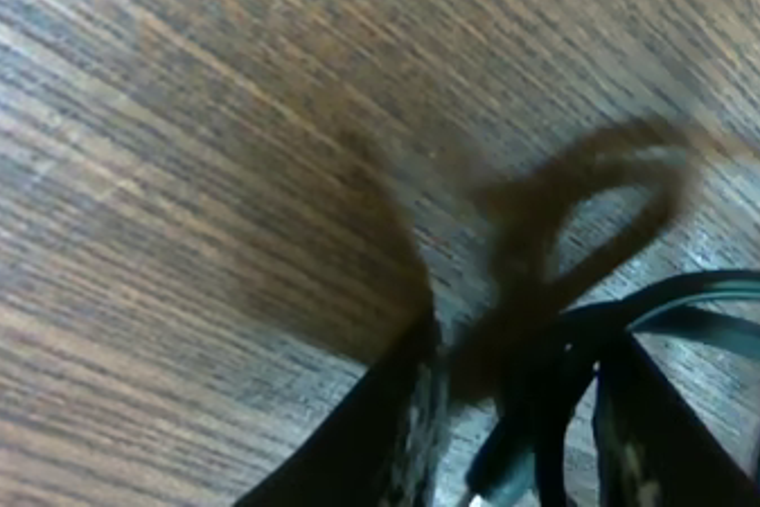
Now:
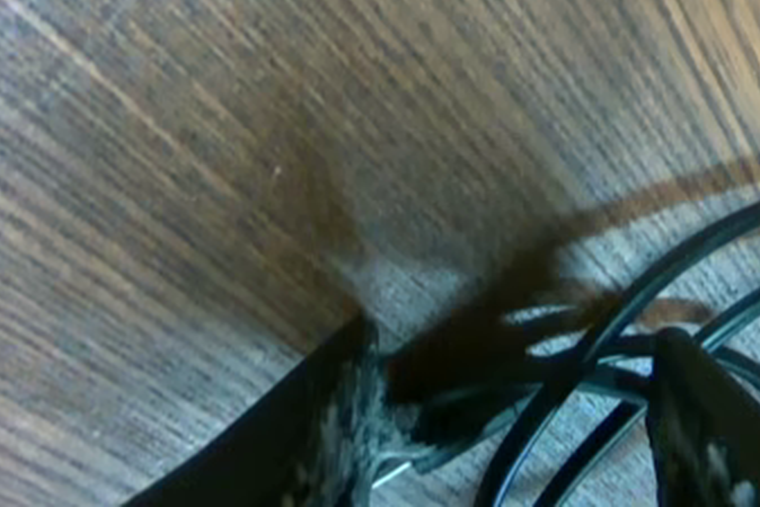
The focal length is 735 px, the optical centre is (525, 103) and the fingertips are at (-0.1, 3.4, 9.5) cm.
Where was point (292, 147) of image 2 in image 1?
[443, 131]
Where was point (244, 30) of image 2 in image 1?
[385, 26]
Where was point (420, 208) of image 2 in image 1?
[568, 169]
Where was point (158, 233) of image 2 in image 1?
[335, 231]
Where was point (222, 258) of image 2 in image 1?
[393, 246]
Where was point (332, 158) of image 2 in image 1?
[482, 135]
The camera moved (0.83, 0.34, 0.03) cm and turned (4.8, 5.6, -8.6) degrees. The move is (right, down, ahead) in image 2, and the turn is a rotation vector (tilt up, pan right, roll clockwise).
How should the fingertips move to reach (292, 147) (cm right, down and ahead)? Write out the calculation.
Same point in image 1: (443, 131)
Lens distortion: small
Without the rotation = (443, 131) rotated by (-4.8, -5.6, 8.6) degrees = (361, 175)
Shift in x = 361 − 292 = 69 px
Pixels from centre = 361 − 525 = -164 px
Depth = (focal length × move right − pixels from centre × move ahead) / shift = (735 × 0.83 − (-164) × 0.03) / 69 = (610.05 − (-4.92)) / 69 = 614.97 / 69 = 8.9 cm
Right of the camera = (x − centre x) × depth / focal length = (292 − 525) × 8.9 / 735 = -2.8 cm
Down from the camera = (y − centre y) × depth / focal length = (147 − 103) × 8.9 / 735 = 0.5 cm
From the fingertips = (right, down, depth) − fingertips = (-2.8, 0.5, 8.9) − (-0.1, 3.4, 9.5) = (-2.7, -2.9, -0.6) cm
Between the fingers? no
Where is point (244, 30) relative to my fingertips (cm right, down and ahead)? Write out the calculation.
Same point in image 1: (385, 26)
Lens distortion: small
Without the rotation = (385, 26) rotated by (-4.8, -5.6, 8.6) degrees = (319, 61)
Shift in x = 319 − 244 = 75 px
Pixels from centre = 319 − 525 = -206 px
Depth = (focal length × move right − pixels from centre × move ahead) / shift = (735 × 0.83 − (-206) × 0.03) / 75 = (610.05 − (-6.18)) / 75 = 616.23 / 75 = 8.2 cm
Right of the camera = (x − centre x) × depth / focal length = (244 − 525) × 8.2 / 735 = -3.1 cm
Down from the camera = (y − centre y) × depth / focal length = (30 − 103) × 8.2 / 735 = -0.8 cm
From the fingertips = (right, down, depth) − fingertips = (-3.1, -0.8, 8.2) − (-0.1, 3.4, 9.5) = (-3.0, -4.2, -1.3) cm
Between the fingers? no
